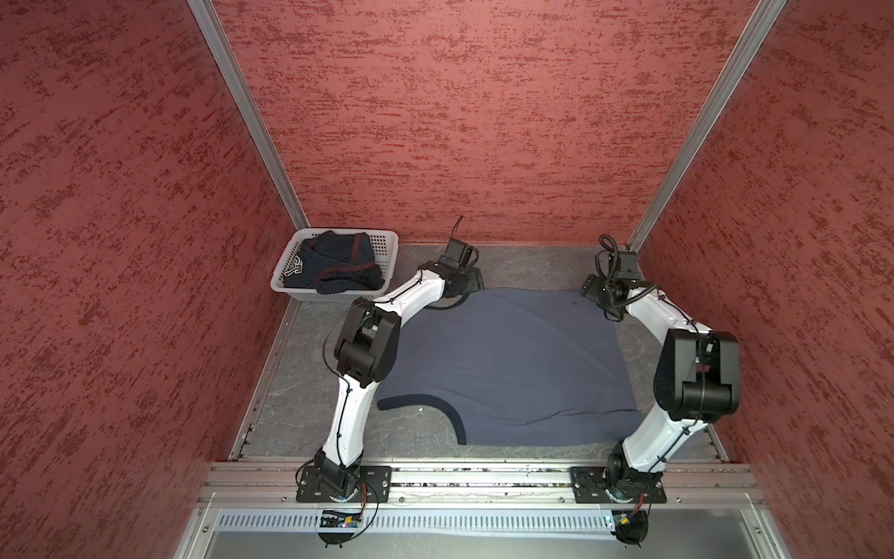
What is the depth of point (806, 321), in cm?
65.6
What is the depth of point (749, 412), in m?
0.78
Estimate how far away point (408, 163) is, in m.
1.01
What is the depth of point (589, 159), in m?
1.00
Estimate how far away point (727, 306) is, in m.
0.85
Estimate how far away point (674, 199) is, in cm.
106.5
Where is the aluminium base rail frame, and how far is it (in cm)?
(721, 485), 77.2 cm
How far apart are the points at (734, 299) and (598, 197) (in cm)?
48.5
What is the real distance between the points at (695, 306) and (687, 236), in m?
0.21
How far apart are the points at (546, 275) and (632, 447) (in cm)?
61.8
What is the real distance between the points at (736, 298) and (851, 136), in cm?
37.9
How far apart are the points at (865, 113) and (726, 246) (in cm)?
34.8
